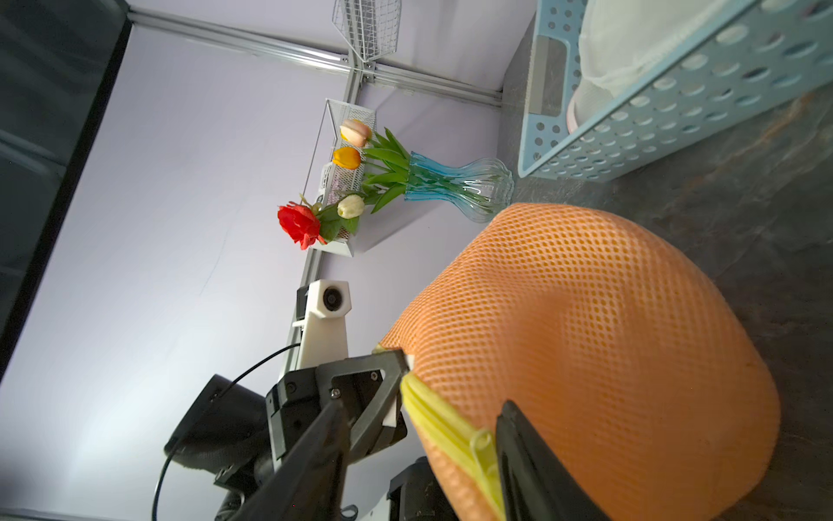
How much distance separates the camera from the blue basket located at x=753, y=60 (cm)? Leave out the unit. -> 12.9
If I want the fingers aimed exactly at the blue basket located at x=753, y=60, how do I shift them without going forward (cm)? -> right by 14.7; up by 10.1
